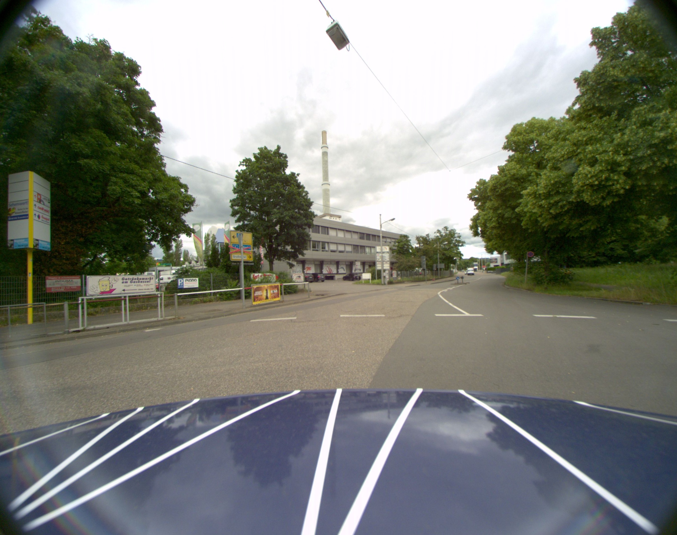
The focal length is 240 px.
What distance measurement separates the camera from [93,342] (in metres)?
6.72

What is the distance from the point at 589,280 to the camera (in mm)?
24805

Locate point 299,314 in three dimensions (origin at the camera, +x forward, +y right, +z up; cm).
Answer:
(975, -164, -180)

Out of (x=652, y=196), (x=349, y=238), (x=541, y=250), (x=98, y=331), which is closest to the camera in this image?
(x=98, y=331)

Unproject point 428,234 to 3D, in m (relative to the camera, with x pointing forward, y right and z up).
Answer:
(51.26, 19.18, 7.73)

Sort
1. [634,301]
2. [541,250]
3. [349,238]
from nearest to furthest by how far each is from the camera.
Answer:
[634,301] < [541,250] < [349,238]

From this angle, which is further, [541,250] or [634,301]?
[541,250]

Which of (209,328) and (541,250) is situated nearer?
(209,328)

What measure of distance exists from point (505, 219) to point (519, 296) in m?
6.61

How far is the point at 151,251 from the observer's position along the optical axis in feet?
45.8

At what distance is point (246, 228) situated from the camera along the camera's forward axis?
17465 mm

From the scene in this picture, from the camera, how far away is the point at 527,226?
18.9 metres

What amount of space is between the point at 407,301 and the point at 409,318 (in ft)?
17.6

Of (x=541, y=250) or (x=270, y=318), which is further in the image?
(x=541, y=250)

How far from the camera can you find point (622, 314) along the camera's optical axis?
8.63m

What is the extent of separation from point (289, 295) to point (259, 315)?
25.3ft

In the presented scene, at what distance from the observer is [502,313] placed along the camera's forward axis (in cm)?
907

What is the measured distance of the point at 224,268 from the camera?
48.4ft

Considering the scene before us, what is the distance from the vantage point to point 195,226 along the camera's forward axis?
2691cm

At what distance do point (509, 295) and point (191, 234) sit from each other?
66.8ft

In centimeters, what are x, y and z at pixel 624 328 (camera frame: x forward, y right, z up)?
(646, 773, -158)

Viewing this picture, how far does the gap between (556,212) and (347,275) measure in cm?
4443

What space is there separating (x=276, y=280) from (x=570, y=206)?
16739 mm
